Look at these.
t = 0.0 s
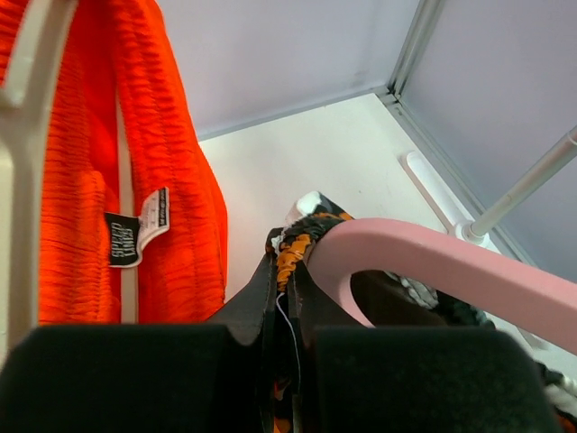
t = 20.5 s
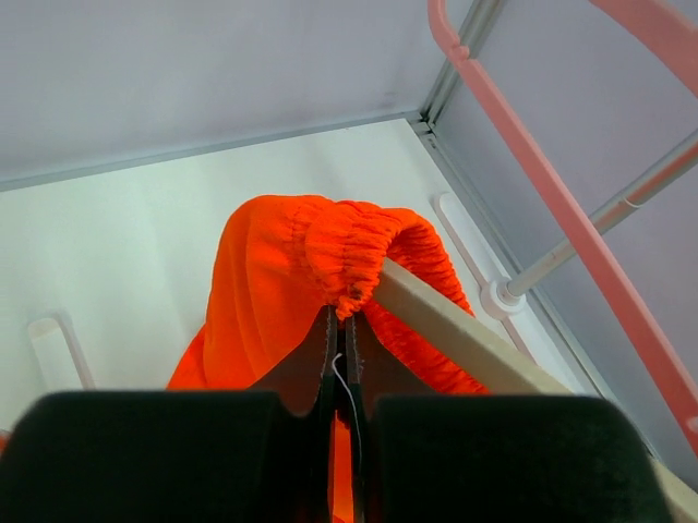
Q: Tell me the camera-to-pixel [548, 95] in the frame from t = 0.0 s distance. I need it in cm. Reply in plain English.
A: Estimated at 50 centimeters.
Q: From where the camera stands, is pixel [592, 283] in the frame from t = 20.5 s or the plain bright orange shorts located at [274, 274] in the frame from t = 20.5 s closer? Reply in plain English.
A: The closer one is the plain bright orange shorts located at [274, 274] in the frame from t = 20.5 s.
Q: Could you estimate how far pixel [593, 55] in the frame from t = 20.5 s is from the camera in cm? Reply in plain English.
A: Roughly 52 centimeters from the viewpoint.
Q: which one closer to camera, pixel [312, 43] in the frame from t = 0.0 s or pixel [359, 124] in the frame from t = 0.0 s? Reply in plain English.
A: Pixel [312, 43] in the frame from t = 0.0 s, by the look of it.
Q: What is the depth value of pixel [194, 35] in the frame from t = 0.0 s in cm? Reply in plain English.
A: It's roughly 50 centimeters from the lens.
